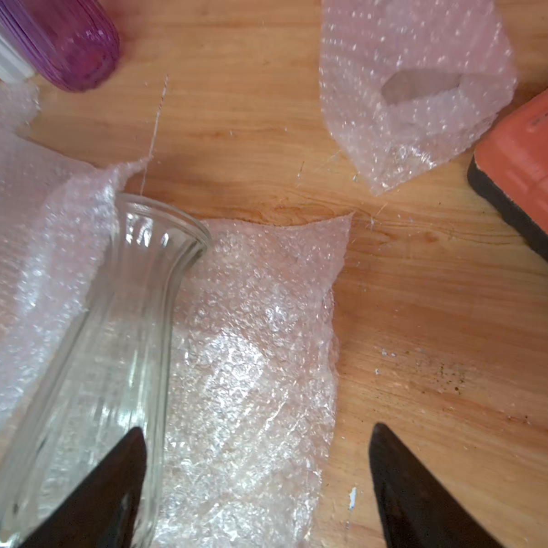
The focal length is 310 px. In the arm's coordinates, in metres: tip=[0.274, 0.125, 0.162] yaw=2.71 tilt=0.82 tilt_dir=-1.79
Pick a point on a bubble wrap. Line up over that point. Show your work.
Bubble wrap: pixel (416, 60)
Where the gripper would land: (303, 406)
Error right in the image ≈ 0.079 m
Error up in the image ≈ 0.180 m
Image right, in the arm's axes = (cos(yaw), sin(yaw)) = (cos(2.71), sin(2.71)) = (-0.908, 0.418)
Image up, in the arm's axes = (-sin(yaw), cos(yaw)) = (-0.418, -0.908)
Move = error right × image right + error up × image up = 0.079 × (-0.908, 0.418) + 0.180 × (-0.418, -0.908) = (-0.147, -0.130) m
Goal = tip + move = (0.274, 0.125) + (-0.147, -0.130) = (0.127, -0.005) m
Distance to move = √((-0.147)² + (-0.130)²) = 0.196 m
Lined up before the move (within 0.02 m)? 0.196 ≥ 0.02, so no
